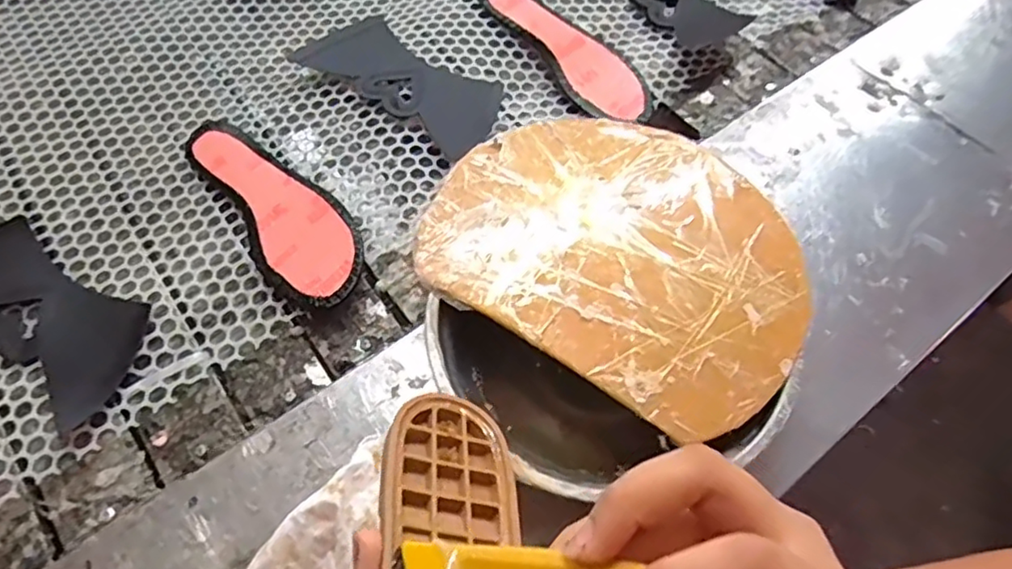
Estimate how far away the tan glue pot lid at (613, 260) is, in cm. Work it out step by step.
Edges: (466, 154), (796, 361)
True size: about 25.2 cm
Apparent size = sqrt((796 - 466)^2 + (361 - 154)^2) = 390 px
Focal length: about 630 px
Distance = focal length * true size / apparent size = 630 * 25.2 / 390 = 40.7 cm
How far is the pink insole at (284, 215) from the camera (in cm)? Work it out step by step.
Edges: (219, 121), (336, 304)
True size: about 18.0 cm
Apparent size = sqrt((336 - 219)^2 + (304 - 121)^2) = 217 px
Distance = focal length * true size / apparent size = 630 * 18.0 / 217 = 52.3 cm
